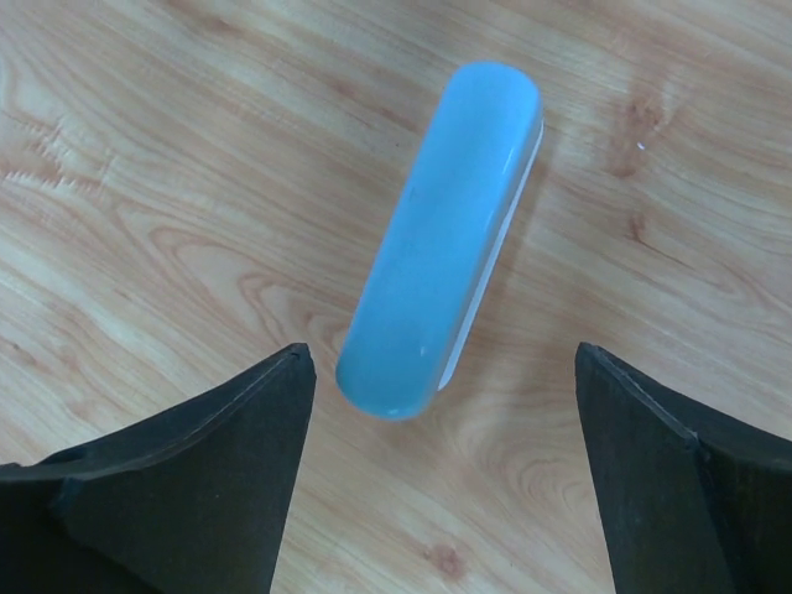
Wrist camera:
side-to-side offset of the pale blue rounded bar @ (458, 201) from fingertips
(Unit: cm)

1.0 cm to the right.

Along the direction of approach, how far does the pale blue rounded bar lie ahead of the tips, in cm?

3.0 cm.

